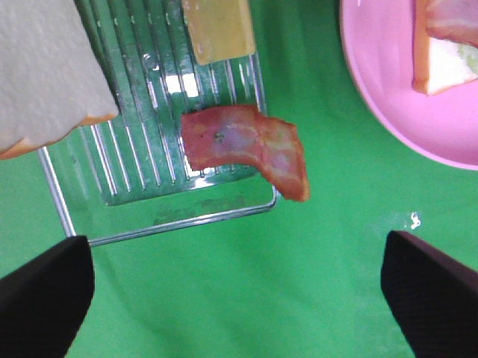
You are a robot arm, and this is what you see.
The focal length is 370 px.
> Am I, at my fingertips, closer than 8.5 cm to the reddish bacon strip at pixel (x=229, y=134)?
No
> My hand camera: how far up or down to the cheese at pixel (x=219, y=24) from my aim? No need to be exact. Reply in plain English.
In the wrist camera image, the vertical offset of the cheese at pixel (x=219, y=24) from the gripper's pointing line is 7 cm up.
